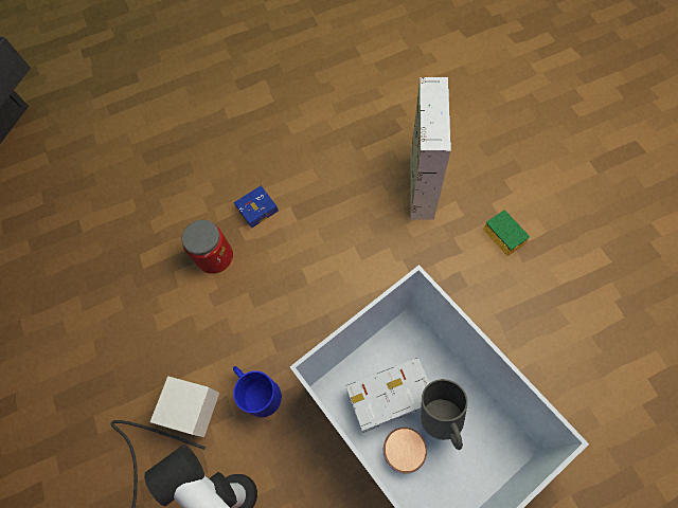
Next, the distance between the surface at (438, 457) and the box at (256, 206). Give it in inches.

27.3 inches.

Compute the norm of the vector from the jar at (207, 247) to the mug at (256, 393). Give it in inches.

13.1 inches.

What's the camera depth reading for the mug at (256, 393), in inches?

42.4 inches.

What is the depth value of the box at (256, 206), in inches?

48.5 inches.

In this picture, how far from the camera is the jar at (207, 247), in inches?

43.1 inches.

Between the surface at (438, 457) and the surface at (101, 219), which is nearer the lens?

The surface at (438, 457).

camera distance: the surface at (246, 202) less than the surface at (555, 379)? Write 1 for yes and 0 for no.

0

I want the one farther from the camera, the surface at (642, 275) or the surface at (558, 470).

The surface at (642, 275).

